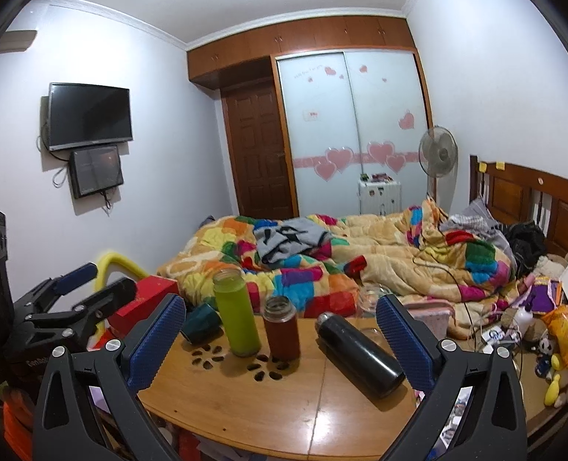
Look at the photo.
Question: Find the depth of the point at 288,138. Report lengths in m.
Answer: 2.198 metres

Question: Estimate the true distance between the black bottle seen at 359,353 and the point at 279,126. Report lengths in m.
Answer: 2.852 metres

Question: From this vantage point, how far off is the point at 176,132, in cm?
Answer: 197.5 centimetres

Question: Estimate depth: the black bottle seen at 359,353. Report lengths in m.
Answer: 0.324 metres

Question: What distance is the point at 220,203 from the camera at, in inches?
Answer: 113.1 inches

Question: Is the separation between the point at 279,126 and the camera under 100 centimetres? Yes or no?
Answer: no

